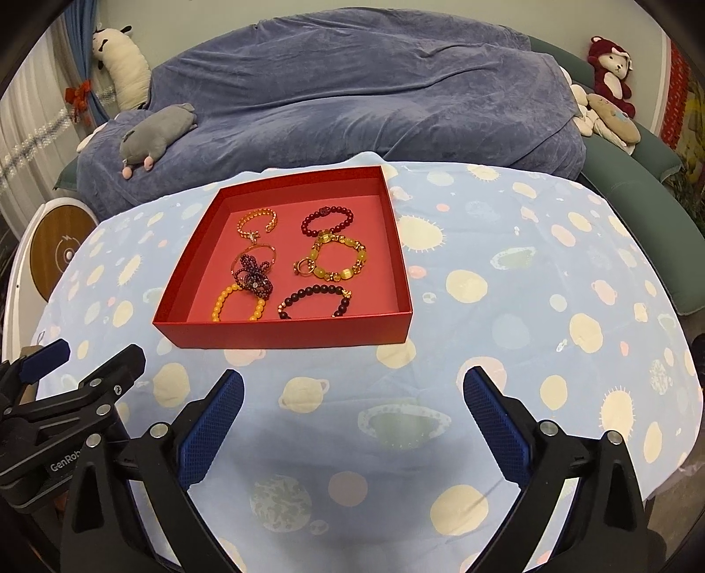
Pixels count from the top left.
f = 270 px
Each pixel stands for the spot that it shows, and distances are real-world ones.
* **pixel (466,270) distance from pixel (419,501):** 9.3 in
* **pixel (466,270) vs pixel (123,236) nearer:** pixel (466,270)
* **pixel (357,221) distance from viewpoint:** 13.6 in
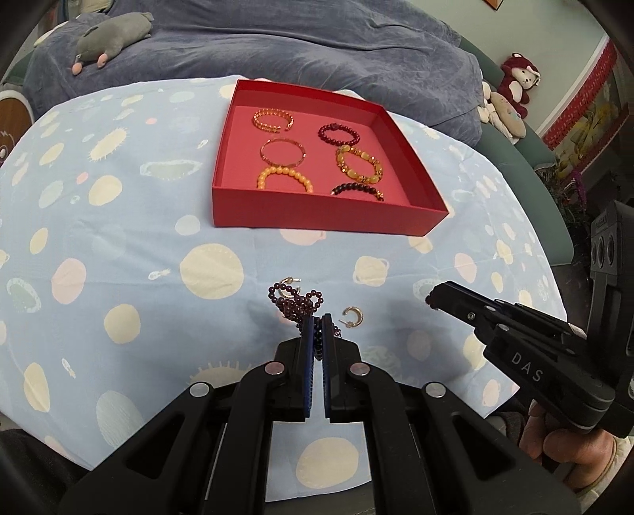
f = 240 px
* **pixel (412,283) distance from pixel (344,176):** 6.0 in
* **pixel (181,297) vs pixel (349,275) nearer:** pixel (181,297)
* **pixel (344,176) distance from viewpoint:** 11.5 in
